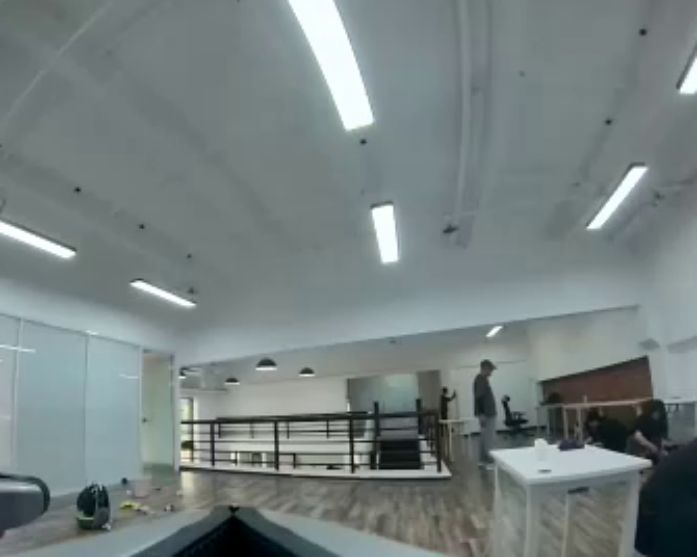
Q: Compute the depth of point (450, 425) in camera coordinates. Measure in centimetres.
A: It's about 481.4cm away.
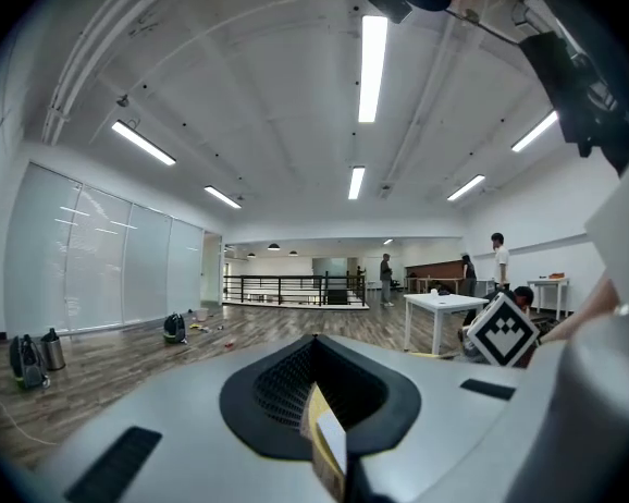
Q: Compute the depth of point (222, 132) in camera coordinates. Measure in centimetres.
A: It's about 246.8cm away.
